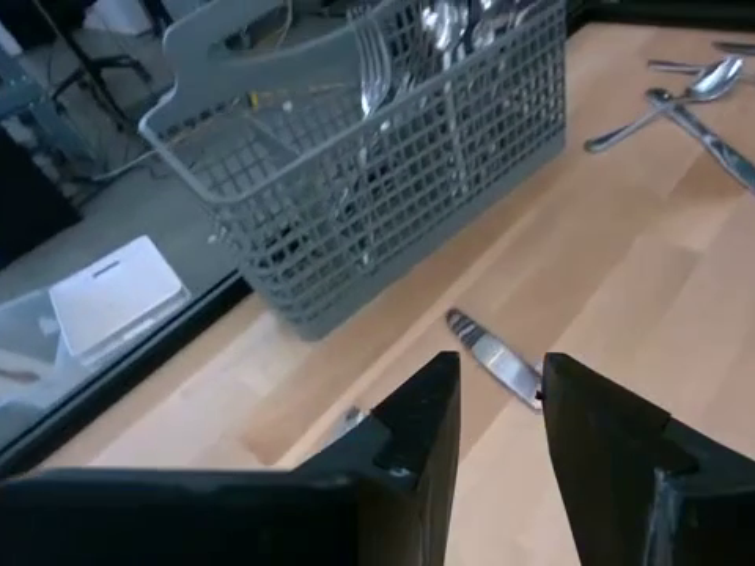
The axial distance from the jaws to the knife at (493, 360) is 20.3 cm.
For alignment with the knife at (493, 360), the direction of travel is right.
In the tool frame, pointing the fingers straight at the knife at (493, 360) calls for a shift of 2.5 cm to the right and 10.4 cm down.
